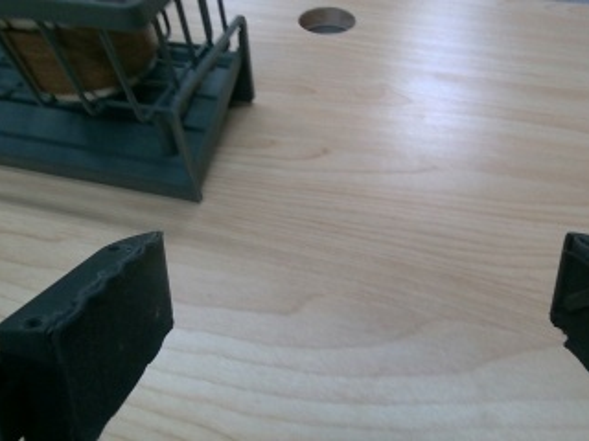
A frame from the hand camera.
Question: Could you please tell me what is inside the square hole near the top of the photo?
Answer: The hole is round, not square.

Question: Give the 3D distance separating the spot at pixel column 527, row 204 and the tabletop located at column 324, row 21. (in m)
Answer: 0.253

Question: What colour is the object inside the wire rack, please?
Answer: Mostly brown.

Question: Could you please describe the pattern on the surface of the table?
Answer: It has a wood-grain pattern with wavy lines.

